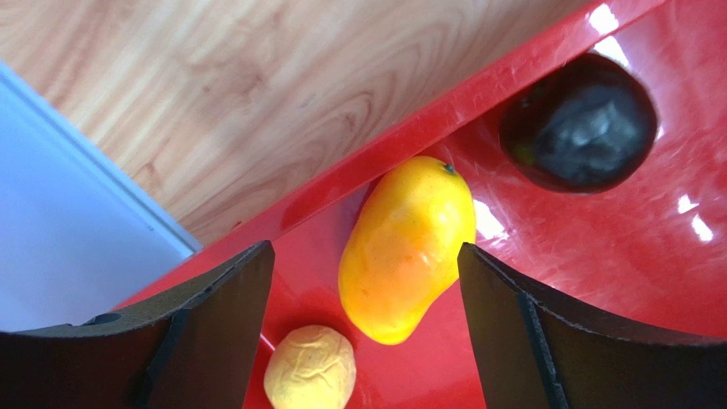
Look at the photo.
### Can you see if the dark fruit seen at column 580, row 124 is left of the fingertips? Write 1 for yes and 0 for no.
0

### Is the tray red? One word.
Yes

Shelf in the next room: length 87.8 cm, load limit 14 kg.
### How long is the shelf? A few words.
87.8 cm

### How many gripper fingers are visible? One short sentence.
There are two gripper fingers.

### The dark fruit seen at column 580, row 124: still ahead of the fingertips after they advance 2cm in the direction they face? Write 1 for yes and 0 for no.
1

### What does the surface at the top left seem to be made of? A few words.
Light-coloured wood

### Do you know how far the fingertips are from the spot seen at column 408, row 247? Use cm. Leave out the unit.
4.3

